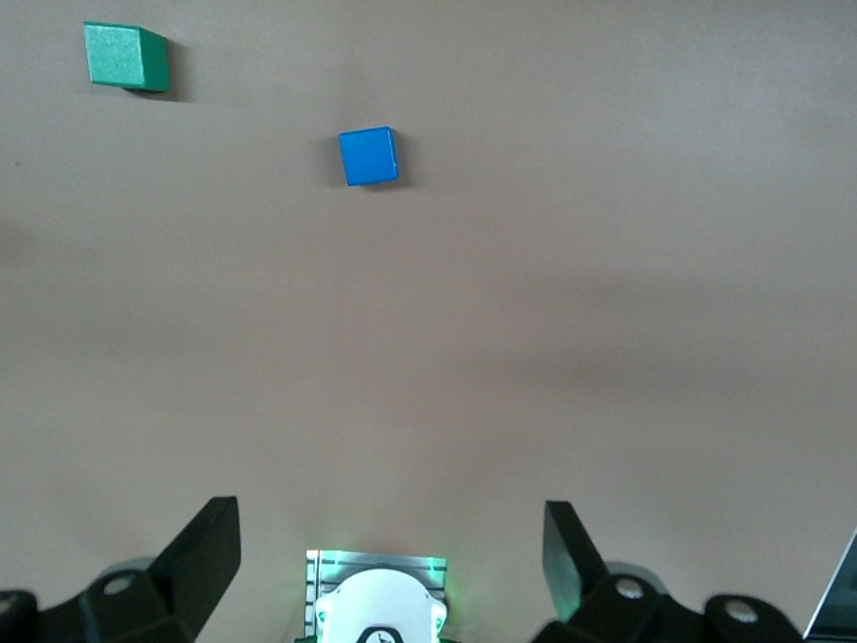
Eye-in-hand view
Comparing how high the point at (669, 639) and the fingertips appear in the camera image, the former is lower.
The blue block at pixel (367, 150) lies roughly 405 millimetres from the fingertips.
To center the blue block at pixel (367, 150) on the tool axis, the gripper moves 48 millimetres left and 186 millimetres up.
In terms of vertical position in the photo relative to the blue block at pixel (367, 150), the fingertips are further down.
